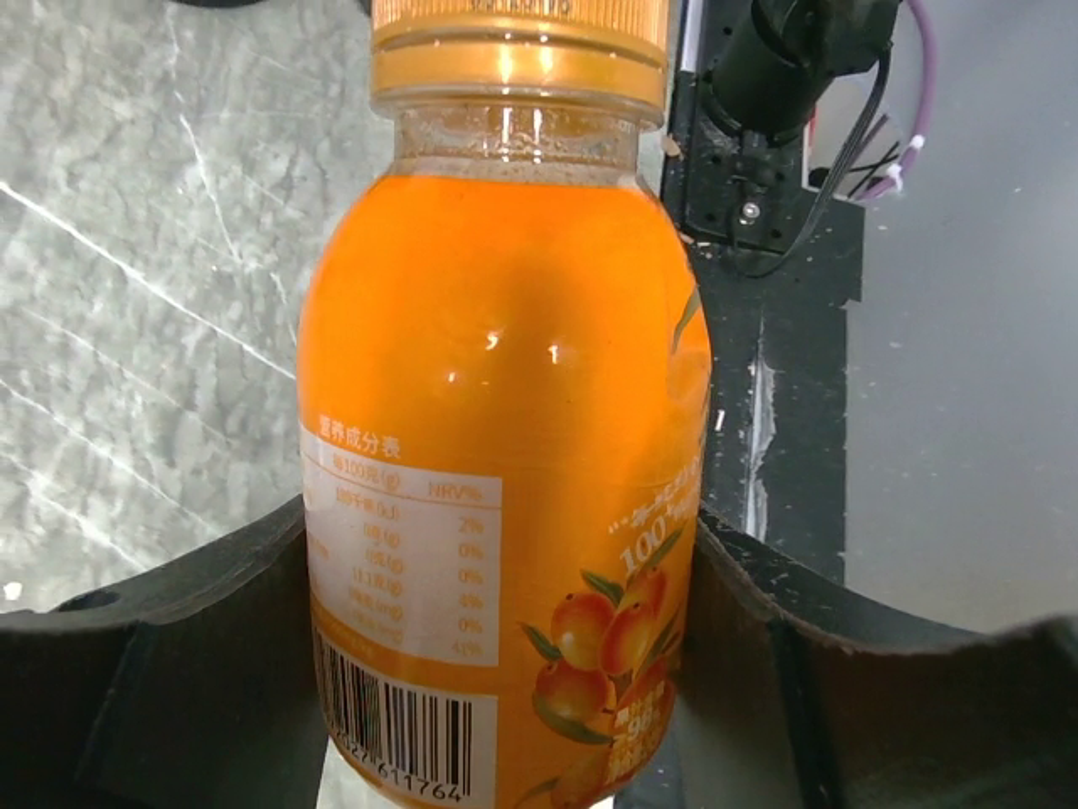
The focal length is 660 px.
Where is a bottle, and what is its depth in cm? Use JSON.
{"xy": [507, 353], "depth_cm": 7.5}
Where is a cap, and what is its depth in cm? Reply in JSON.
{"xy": [563, 49], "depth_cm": 7.4}
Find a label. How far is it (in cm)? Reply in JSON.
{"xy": [406, 540], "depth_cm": 8.0}
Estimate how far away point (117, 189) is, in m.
0.33
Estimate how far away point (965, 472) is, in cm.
36.0
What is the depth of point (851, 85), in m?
0.43
